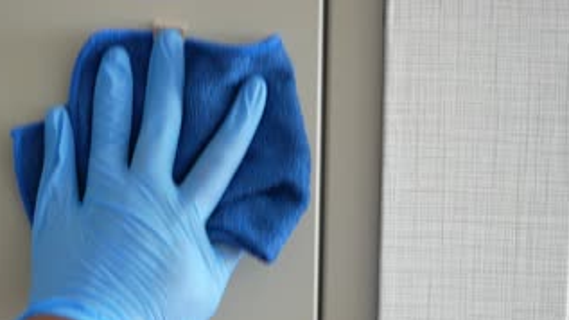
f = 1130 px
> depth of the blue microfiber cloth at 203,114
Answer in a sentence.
Looking through the camera, the blue microfiber cloth at 203,114 is about 25.9 in away.
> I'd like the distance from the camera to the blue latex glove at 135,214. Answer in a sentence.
From the lens, the blue latex glove at 135,214 is about 25.9 in away.
